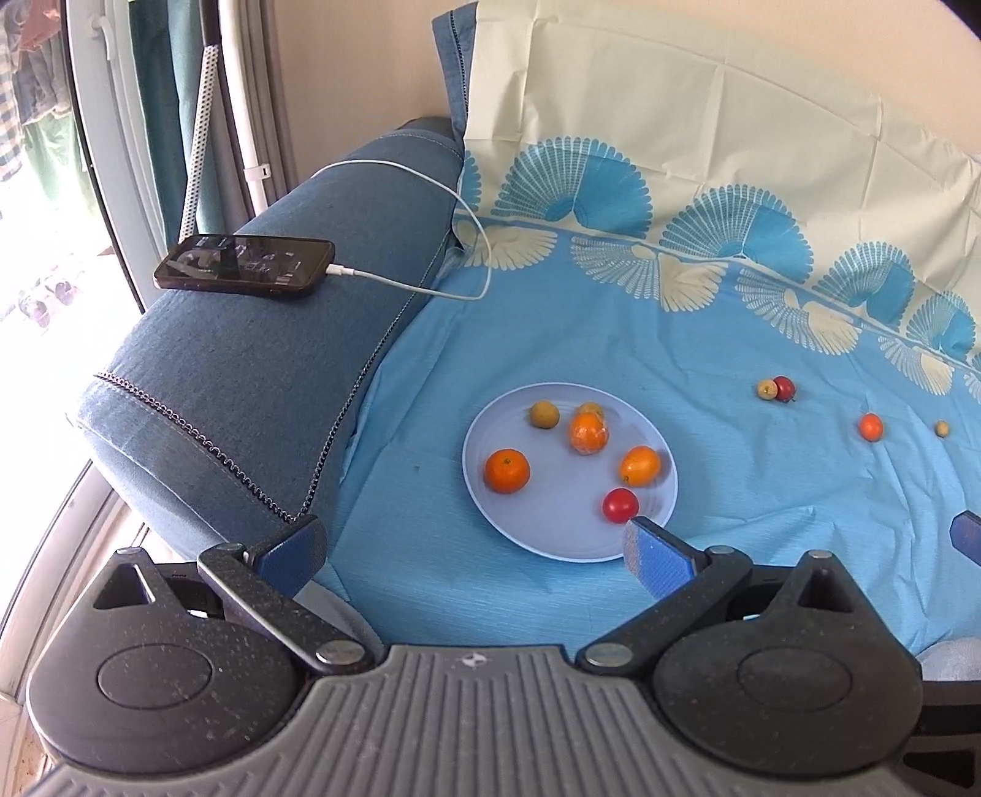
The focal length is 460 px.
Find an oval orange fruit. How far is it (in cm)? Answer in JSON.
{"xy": [506, 469], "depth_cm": 37.1}
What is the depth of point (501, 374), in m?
0.487
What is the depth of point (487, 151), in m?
0.614
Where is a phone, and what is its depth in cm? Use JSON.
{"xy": [230, 264], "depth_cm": 32.6}
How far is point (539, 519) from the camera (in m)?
0.368
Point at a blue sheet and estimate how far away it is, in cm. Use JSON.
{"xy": [774, 480], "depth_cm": 40.1}
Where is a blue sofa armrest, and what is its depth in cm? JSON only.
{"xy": [236, 430], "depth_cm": 26.8}
